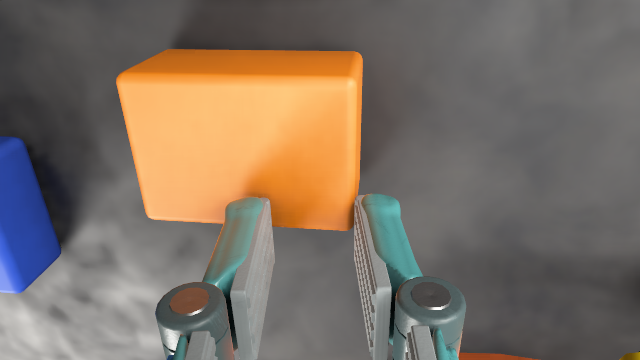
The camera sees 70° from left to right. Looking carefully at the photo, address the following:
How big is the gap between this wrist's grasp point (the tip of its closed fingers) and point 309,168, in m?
0.03

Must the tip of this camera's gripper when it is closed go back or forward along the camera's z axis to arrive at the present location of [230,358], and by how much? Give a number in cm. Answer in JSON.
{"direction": "back", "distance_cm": 2.9}

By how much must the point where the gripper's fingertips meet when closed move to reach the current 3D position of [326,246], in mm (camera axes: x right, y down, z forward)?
(5, 6, 58)

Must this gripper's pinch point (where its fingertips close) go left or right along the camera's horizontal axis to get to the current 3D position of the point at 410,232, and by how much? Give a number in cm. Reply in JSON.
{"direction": "right", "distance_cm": 3.8}

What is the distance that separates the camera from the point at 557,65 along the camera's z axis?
0.15m

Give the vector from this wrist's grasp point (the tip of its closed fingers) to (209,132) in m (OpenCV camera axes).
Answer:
(-0.030, -0.036, 0.000)

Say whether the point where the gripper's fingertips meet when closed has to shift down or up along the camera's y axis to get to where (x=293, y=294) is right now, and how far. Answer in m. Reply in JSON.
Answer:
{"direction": "down", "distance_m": 0.029}

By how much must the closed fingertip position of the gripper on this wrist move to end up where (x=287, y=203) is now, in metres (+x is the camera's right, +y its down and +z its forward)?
(-0.008, -0.015, 0.008)

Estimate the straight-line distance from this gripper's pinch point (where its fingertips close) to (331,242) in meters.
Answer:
0.06

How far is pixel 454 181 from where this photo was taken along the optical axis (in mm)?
171

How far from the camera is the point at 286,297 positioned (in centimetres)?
20.9

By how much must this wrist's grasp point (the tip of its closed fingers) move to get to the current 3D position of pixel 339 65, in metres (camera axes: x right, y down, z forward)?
(0.008, -0.056, 0.000)

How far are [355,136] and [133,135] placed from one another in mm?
67

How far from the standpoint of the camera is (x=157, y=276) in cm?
21.3

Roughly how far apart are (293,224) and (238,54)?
0.06m

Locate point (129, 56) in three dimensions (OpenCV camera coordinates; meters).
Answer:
(-0.068, -0.044, 0.165)

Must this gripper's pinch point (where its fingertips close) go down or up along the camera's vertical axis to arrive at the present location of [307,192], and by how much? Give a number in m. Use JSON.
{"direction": "up", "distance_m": 0.019}

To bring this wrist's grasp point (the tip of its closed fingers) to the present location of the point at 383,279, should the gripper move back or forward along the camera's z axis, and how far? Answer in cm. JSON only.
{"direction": "back", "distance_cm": 2.8}

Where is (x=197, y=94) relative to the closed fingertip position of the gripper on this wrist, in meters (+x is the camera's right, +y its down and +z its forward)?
(-0.033, -0.046, -0.005)

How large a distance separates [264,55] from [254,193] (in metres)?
0.04
